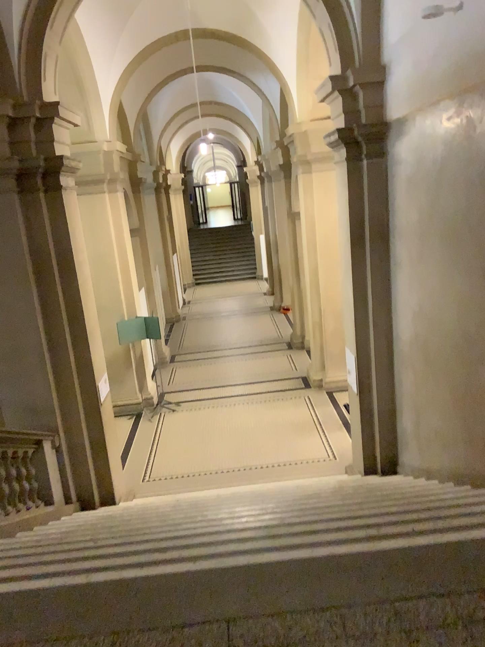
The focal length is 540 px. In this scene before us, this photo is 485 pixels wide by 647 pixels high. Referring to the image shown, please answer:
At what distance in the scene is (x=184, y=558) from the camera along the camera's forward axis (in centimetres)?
252

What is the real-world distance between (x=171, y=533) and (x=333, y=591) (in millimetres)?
1329

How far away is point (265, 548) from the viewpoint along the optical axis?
2.48 meters

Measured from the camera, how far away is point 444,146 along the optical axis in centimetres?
381

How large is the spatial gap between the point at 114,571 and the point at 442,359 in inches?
117

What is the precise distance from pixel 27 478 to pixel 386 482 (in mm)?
3076

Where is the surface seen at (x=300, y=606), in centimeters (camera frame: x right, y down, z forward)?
(22, 107, 199)

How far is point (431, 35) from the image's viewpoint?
3.81m

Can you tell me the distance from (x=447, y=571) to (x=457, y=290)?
2.32 m

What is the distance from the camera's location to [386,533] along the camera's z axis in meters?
2.48

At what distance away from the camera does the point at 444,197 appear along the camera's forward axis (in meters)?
3.93

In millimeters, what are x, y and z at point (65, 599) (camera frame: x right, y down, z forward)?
(-702, 1128, 2146)

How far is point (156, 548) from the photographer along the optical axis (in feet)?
9.22

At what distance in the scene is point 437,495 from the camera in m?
3.36

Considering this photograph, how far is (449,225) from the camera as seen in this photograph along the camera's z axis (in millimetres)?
3904

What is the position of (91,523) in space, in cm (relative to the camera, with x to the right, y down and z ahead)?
(-102, 141, 365)
